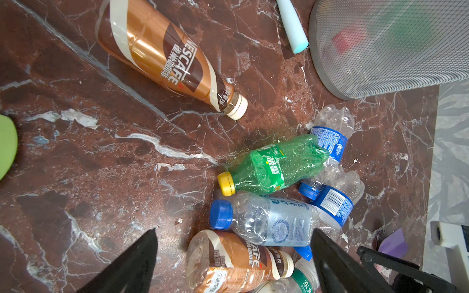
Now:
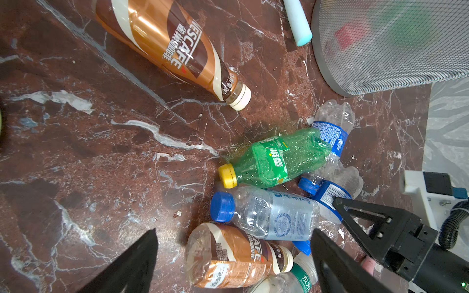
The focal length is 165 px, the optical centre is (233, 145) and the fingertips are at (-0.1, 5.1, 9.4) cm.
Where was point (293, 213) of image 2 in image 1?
[290, 220]
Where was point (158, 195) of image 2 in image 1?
[160, 203]
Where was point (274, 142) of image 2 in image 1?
[271, 150]
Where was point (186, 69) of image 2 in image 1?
[182, 85]
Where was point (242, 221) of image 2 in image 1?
[241, 228]
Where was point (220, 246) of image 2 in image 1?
[218, 253]
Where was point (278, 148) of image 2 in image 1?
[275, 156]
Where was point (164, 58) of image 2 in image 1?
[162, 76]
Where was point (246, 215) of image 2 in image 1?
[243, 222]
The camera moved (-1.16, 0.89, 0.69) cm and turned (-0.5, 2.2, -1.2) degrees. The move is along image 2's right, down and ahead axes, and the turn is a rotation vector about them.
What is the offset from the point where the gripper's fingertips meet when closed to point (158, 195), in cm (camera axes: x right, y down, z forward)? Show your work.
Same point in image 1: (160, 203)
Lens distortion: small
Without the rotation = (160, 203) rotated by (0.5, -2.2, 1.2) degrees = (151, 201)
Parallax in x = 151 − 158 = -7 px, too small to triangulate
Estimated depth ≈ 19.5 cm
Right of the camera ≈ -8.9 cm
Down from the camera ≈ 5.5 cm
Offset = (right, down, depth) − fingertips = (-8.9, 5.5, 19.5) − (-0.1, 5.1, 9.4) = (-8.8, 0.4, 10.1) cm
Between the fingers? no
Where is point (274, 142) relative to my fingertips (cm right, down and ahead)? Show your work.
Same point in image 1: (271, 150)
Lens distortion: small
Without the rotation = (271, 150) rotated by (0.5, -2.2, 1.2) degrees = (264, 149)
Parallax in x = 264 − 274 = -10 px
Pixels from centre = 264 − 233 = 31 px
Depth = (focal length × move right − pixels from centre × move ahead) ÷ parallax = (165 × (-1.16) − 31 × 0.69) ÷ (-10) = (-191.4 − 21.39) ÷ (-10) = -212.79 ÷ (-10) = 21.3 cm
Right of the camera = (x − centre x) × depth ÷ focal length = (274 − 233) × 21.3 ÷ 165 = 5.3 cm
Down from the camera = (y − centre y) × depth ÷ focal length = (142 − 145) × 21.3 ÷ 165 = -0.4 cm
Offset = (right, down, depth) − fingertips = (5.3, -0.4, 21.3) − (-0.1, 5.1, 9.4) = (5.4, -5.5, 11.9) cm
Between the fingers? no
